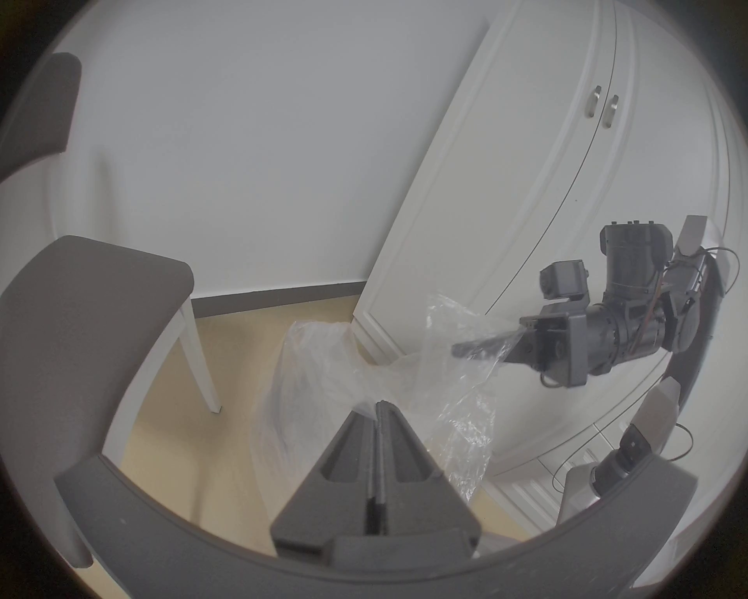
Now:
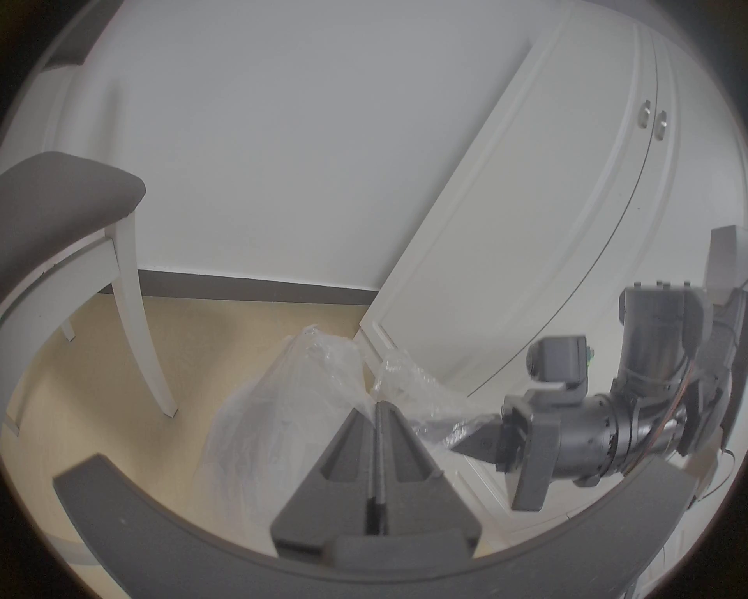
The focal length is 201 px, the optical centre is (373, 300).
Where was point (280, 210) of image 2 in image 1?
[272, 233]
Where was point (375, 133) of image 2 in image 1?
[342, 151]
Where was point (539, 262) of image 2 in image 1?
[485, 254]
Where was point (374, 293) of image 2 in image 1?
[363, 283]
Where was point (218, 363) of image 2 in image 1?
[246, 365]
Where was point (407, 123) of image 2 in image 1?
[369, 134]
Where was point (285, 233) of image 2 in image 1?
[279, 249]
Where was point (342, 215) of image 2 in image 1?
[324, 225]
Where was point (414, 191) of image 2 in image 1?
[385, 191]
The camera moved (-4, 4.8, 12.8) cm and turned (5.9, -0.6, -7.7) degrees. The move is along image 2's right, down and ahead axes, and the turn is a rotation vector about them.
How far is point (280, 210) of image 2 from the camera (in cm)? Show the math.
Same point in image 1: (272, 233)
Lens distortion: too large to triangulate
Depth ≈ 50.6 cm
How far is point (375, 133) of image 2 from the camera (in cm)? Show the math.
Same point in image 1: (342, 151)
Lens distortion: too large to triangulate
Depth ≈ 48.0 cm
